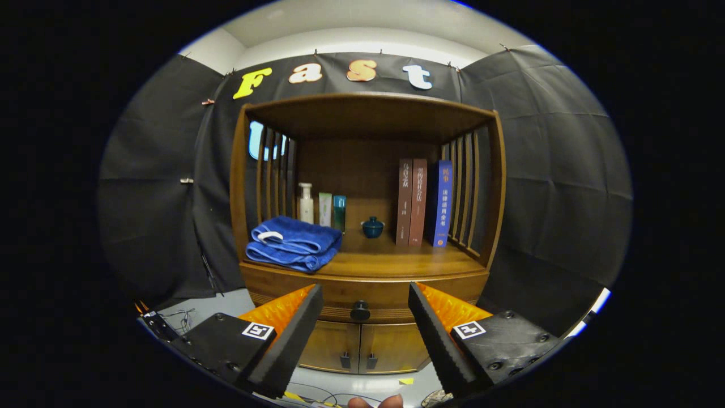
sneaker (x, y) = not in the image
